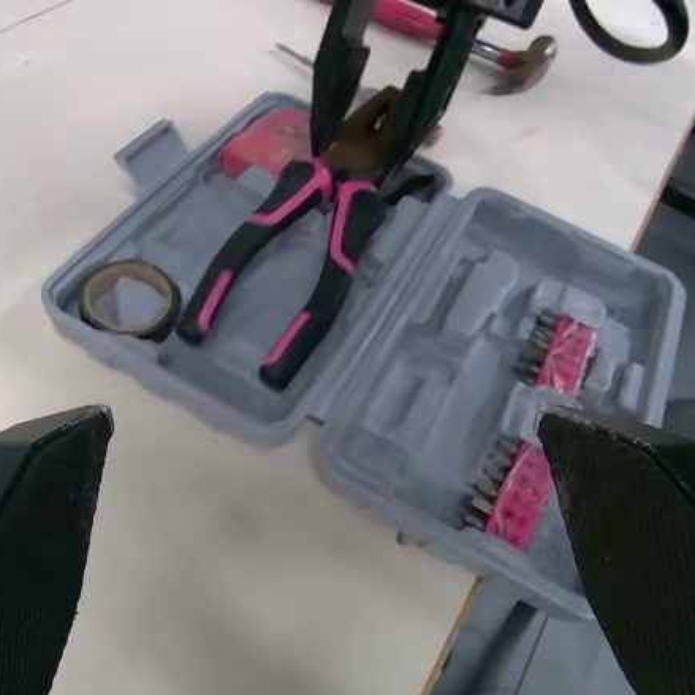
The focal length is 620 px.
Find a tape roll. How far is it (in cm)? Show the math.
Position in the image: (102, 284)
Opposite edges: (84, 289), (179, 308)
Span in the image = √((179 − 84)² + (308 − 289)²) = 97 px
Physical span ≈ 4.1 cm
Depth = focal length × physical span / span in the image = 620 × 4.1 / 97 = 26.2 cm
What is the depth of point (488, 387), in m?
0.270
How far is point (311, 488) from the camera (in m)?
0.235
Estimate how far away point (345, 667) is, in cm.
20.2
